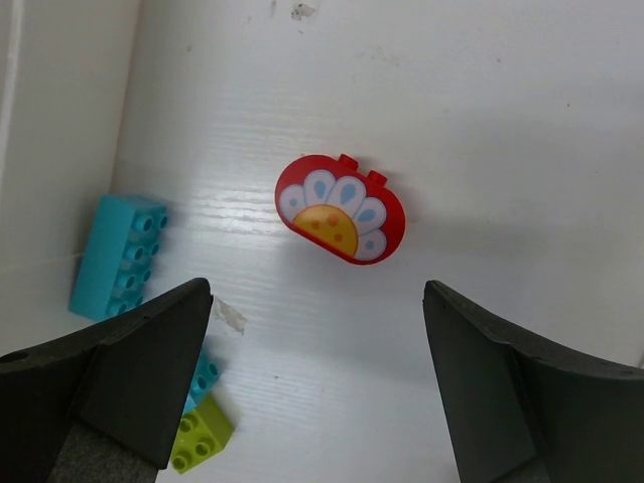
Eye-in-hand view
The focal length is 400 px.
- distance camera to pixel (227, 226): 0.221 m
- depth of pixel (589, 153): 0.195 m
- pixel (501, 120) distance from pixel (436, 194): 0.049 m
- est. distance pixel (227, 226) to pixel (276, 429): 0.122 m
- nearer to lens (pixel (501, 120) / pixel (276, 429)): pixel (501, 120)
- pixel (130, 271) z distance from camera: 0.209 m
